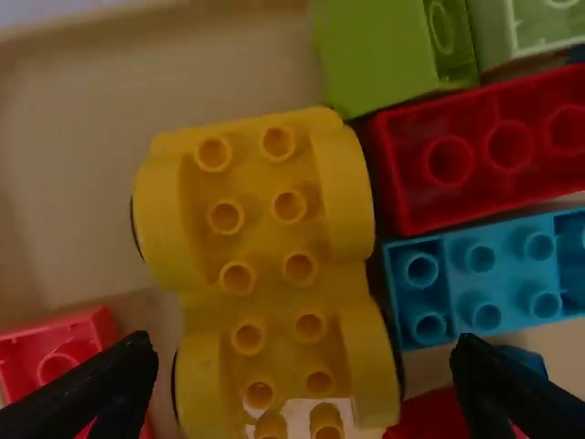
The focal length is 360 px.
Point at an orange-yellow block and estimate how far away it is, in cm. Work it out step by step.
Position in the image: (254, 209)
Endpoints: (240, 121), (280, 406)
Size in the image = sqrt((280 - 240)^2 + (406 - 121)^2) = 288 px
True size ≈ 7.6 cm
Distance = focal length * true size / size in the image = 360 * 7.6 / 288 = 9.5 cm
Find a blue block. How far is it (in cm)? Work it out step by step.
Position in the image: (506, 276)
Endpoints: (482, 226), (502, 332)
Size in the image = sqrt((502 - 482)^2 + (332 - 226)^2) = 108 px
True size ≈ 3.1 cm
Distance = focal length * true size / size in the image = 360 * 3.1 / 108 = 10.3 cm
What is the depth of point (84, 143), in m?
0.109
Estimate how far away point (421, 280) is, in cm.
10.2
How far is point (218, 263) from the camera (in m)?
0.093
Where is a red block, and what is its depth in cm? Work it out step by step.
Position in the image: (455, 159)
Endpoints: (470, 91), (499, 212)
Size in the image = sqrt((499 - 470)^2 + (212 - 91)^2) = 124 px
True size ≈ 3.2 cm
Distance = focal length * true size / size in the image = 360 * 3.2 / 124 = 9.3 cm
